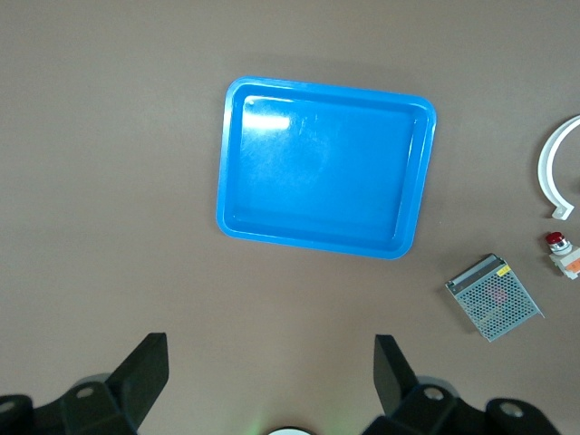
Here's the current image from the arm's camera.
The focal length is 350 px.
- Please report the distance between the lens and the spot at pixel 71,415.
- Close to 3.7 inches.
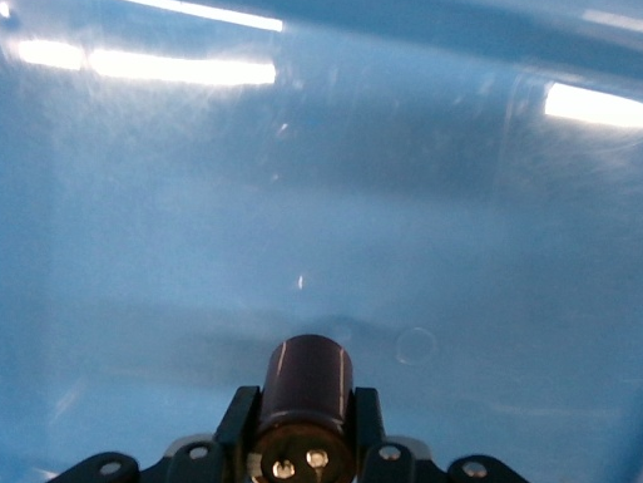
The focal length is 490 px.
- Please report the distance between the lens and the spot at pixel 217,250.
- Close to 7.2 inches.
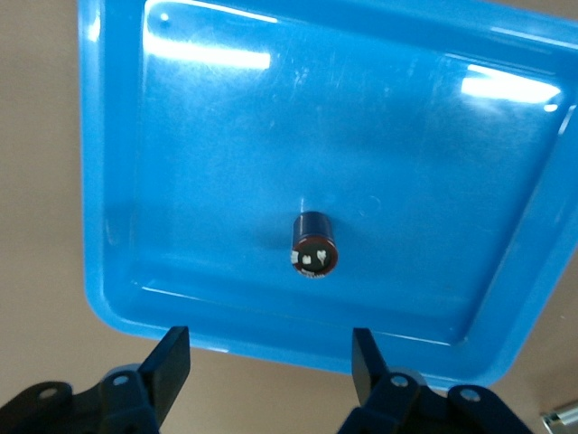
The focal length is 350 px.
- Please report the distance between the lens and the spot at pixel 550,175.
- Close to 9.5 inches.
